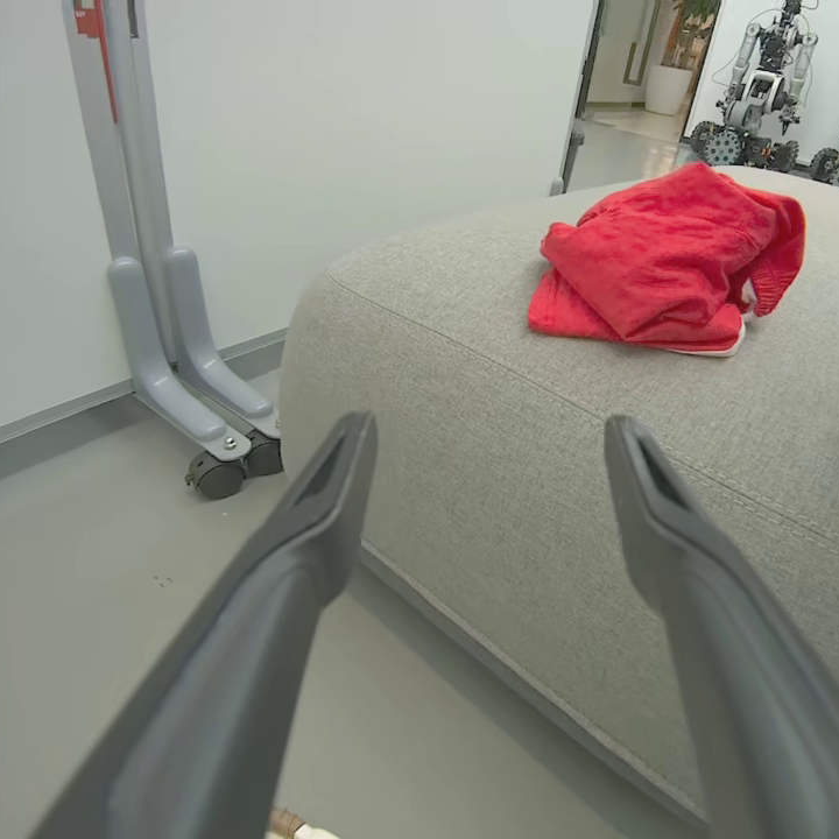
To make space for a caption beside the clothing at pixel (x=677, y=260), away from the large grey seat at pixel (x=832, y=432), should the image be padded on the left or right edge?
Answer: left
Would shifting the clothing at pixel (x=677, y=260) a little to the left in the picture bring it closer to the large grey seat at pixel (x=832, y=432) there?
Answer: no
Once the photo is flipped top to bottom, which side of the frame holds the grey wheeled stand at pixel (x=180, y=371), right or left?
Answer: left
